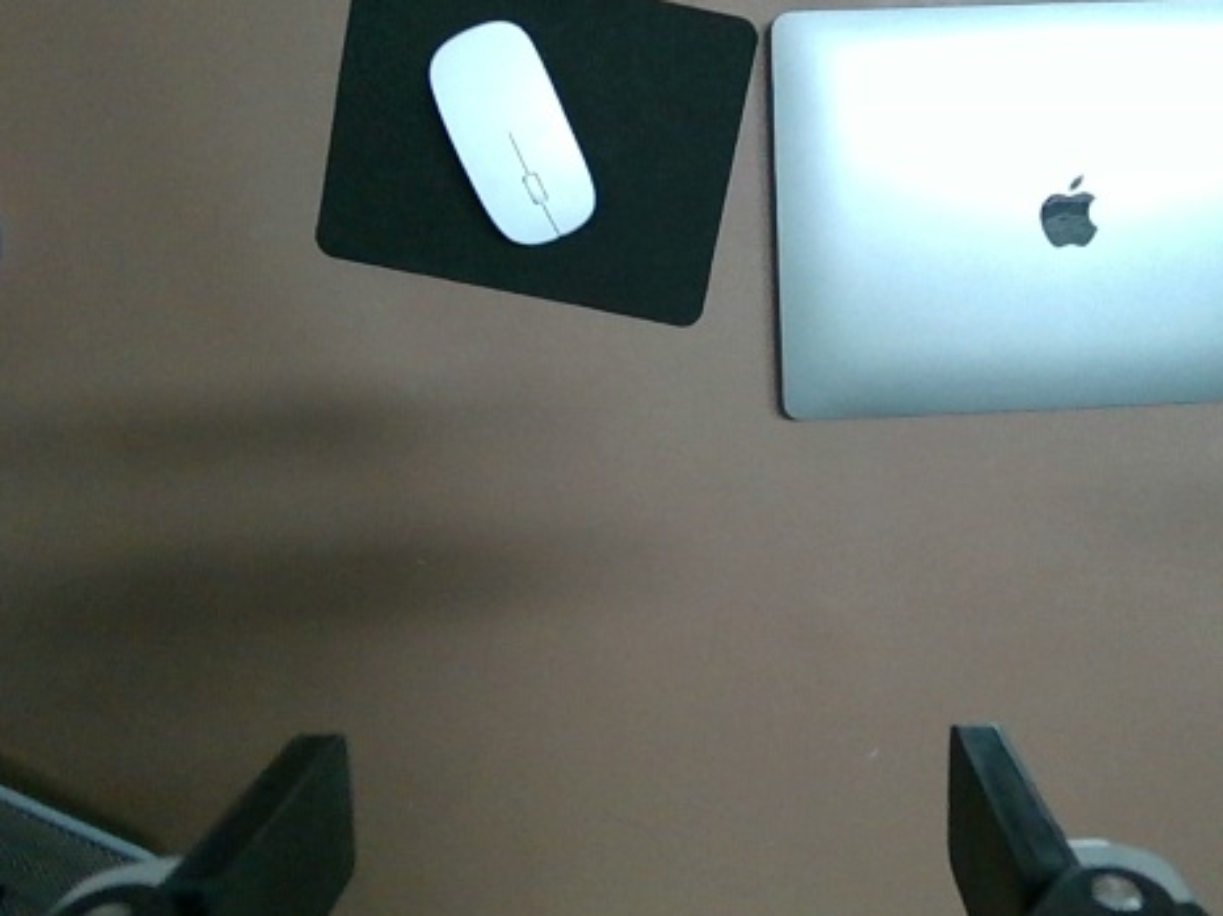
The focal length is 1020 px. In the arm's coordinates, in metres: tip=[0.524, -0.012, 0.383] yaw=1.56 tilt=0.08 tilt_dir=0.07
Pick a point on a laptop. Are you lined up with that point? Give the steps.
Laptop: pixel (1069, 206)
Spot straight below the gripper: (695, 361)
Offset right in the image ~ 0.197 m
Offset up in the image ~ 0.079 m
Image right, in the arm's axes = (cos(yaw), sin(yaw)) = (cos(1.56), sin(1.56)) = (0.011, 1.000)
Image up, in the arm's axes = (-sin(yaw), cos(yaw)) = (-1.000, 0.011)
Move = offset right * image right + offset up * image up = 0.197 * (0.011, 1.000) + 0.079 * (-1.000, 0.011) = (-0.077, 0.198) m
New position = tip + move = (0.524, -0.012) + (-0.077, 0.198) = (0.447, 0.186) m
Length of the move = sqrt((-0.077)**2 + 0.198**2) = 0.212 m
Lined up (within 0.02 m)? 0.212 >= 0.02, so no
